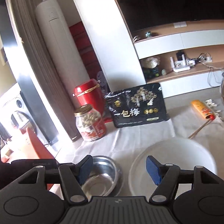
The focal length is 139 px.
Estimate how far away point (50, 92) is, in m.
1.375
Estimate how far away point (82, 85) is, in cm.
129.9
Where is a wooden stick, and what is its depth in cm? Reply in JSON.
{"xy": [200, 128], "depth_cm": 41.9}
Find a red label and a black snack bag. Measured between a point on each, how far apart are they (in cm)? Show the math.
Red label: at (99, 128), depth ~ 60.5 cm
Black snack bag: at (139, 106), depth ~ 55.3 cm
Difference across the image ~ 19.0 cm
Depth difference = 60.5 - 55.3 = 5.2 cm
Straight-line distance = sqrt(difference across the image**2 + depth difference**2) = sqrt(19.0**2 + 5.2**2) = 19.7 cm
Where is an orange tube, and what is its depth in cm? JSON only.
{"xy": [202, 109], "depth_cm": 48.1}
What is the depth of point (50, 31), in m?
1.208
